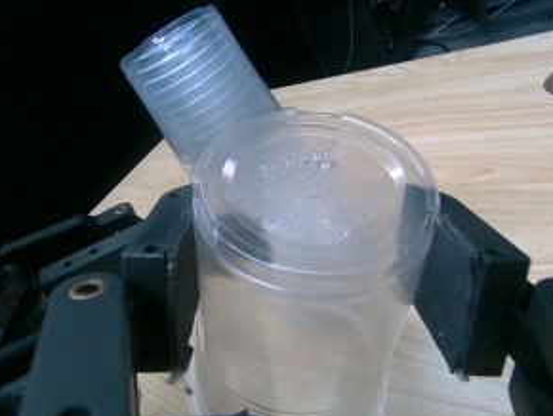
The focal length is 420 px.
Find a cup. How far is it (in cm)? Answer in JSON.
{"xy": [191, 75], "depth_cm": 16.9}
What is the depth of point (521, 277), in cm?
7.1
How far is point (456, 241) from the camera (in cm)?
7.9
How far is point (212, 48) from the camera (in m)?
0.17
